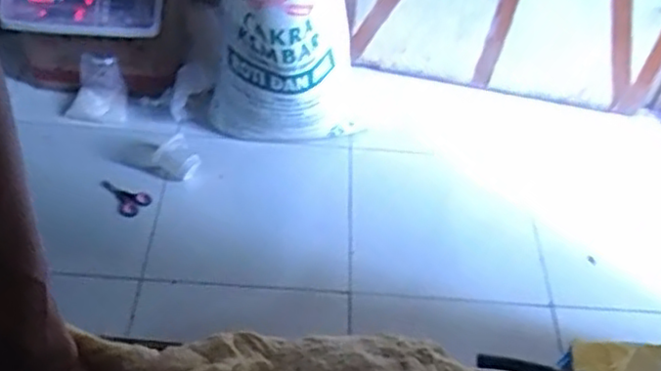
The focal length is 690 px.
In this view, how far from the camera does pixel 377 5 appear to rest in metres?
1.783

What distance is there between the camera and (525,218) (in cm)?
153.5

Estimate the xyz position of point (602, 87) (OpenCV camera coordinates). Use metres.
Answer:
(0.706, -0.255, 1.790)

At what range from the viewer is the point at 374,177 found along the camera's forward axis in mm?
1730

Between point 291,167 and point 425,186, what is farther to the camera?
point 425,186

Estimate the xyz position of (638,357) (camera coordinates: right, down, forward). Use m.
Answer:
(0.406, 0.227, 0.908)

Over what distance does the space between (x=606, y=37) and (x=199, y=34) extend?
3.402 feet

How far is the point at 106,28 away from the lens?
1.521 metres

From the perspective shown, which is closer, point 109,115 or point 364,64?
point 109,115

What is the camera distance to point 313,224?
149.8cm

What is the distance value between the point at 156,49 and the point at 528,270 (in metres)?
0.949

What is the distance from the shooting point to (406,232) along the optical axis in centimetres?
170.2

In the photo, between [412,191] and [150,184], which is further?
[412,191]

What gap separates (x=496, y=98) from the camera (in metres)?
1.884

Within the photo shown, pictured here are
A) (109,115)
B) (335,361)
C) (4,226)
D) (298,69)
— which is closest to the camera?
(4,226)

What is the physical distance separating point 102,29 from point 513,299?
105.4cm

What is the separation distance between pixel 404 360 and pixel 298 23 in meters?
1.018

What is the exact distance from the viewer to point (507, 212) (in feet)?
5.170

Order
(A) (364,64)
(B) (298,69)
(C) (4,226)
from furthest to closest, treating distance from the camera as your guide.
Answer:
(A) (364,64), (B) (298,69), (C) (4,226)

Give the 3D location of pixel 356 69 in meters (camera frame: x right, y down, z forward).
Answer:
(0.066, -0.293, 1.748)

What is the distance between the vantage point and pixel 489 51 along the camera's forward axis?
1.791 metres

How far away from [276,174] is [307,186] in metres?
0.080

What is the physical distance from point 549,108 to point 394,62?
0.437 m
